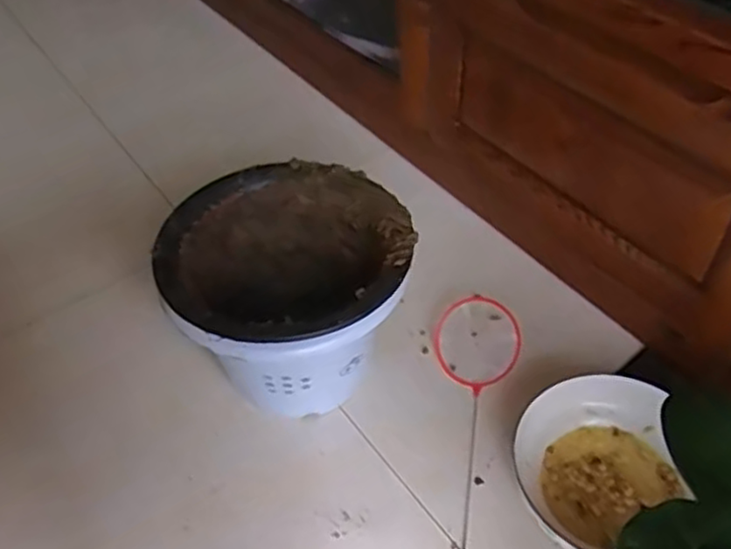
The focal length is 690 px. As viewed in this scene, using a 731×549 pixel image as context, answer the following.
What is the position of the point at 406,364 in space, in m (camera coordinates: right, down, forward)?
(0.053, 0.119, 0.910)

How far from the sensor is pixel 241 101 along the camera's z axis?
1355 millimetres

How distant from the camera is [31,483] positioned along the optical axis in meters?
0.801

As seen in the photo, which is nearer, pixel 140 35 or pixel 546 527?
pixel 546 527

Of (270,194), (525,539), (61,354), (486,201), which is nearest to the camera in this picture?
(525,539)

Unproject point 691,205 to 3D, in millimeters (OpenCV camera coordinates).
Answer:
(352, -74, 750)

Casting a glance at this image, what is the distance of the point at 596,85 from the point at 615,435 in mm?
406

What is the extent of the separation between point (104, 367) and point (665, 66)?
30.11 inches

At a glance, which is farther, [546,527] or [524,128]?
[524,128]

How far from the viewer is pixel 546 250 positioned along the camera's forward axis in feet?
3.347

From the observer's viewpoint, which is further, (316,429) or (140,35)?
(140,35)

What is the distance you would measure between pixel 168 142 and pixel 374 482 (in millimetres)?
855

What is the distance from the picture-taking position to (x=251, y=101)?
52.89 inches

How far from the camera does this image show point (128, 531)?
0.763 meters

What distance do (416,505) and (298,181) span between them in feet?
1.335

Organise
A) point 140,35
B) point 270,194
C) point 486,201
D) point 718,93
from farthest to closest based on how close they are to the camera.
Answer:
point 140,35
point 486,201
point 270,194
point 718,93

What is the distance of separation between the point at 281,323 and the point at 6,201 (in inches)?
30.92

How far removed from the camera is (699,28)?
0.646 m

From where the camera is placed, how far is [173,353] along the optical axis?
3.073 feet

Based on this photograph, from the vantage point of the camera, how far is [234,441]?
2.759 feet

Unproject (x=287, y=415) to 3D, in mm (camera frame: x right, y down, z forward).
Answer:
(-97, 174, 856)

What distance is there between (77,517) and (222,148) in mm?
718

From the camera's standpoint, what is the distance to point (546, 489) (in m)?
0.778
